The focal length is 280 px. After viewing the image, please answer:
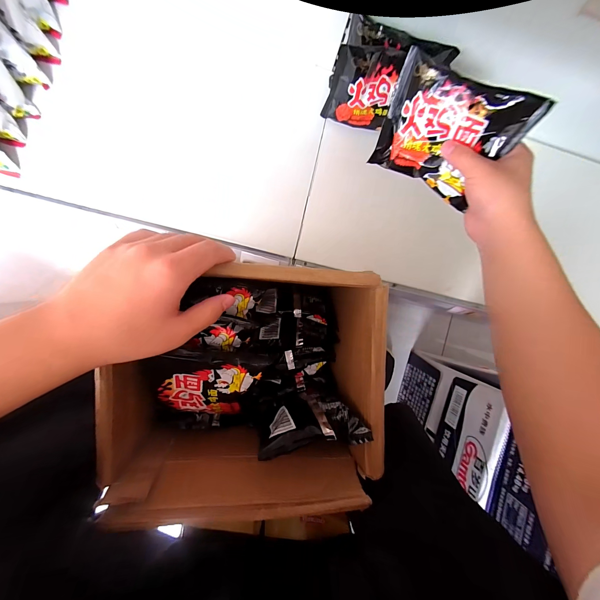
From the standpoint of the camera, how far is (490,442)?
411mm

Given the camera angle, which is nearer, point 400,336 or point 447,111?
point 447,111

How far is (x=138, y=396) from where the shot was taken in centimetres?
33.1

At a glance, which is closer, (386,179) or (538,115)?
(538,115)

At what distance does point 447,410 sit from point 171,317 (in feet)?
1.663

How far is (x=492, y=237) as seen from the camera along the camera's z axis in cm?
30.6

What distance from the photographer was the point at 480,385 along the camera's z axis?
1.479ft

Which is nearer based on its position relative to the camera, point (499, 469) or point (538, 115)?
point (538, 115)

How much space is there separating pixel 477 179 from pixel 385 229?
0.923 ft

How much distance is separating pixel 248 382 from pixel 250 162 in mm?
452

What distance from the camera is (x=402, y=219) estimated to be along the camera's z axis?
56.4cm

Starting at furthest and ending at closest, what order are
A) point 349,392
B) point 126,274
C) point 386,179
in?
point 386,179 → point 349,392 → point 126,274

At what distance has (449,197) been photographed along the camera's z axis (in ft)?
1.180

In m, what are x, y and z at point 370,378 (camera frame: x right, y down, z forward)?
(0.077, 0.086, 0.303)

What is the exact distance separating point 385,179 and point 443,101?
236 millimetres

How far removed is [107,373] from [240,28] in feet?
2.044

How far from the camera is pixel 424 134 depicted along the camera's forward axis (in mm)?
341

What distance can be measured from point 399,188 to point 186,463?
22.42 inches

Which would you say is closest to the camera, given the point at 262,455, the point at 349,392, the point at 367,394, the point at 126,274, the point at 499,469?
the point at 126,274

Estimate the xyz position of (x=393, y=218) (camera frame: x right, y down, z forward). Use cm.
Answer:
(19.3, -16.8, 57.2)

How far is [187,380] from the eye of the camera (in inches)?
12.07

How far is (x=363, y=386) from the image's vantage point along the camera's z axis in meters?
0.316

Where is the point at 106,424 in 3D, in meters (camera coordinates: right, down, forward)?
(-0.190, 0.122, 0.272)
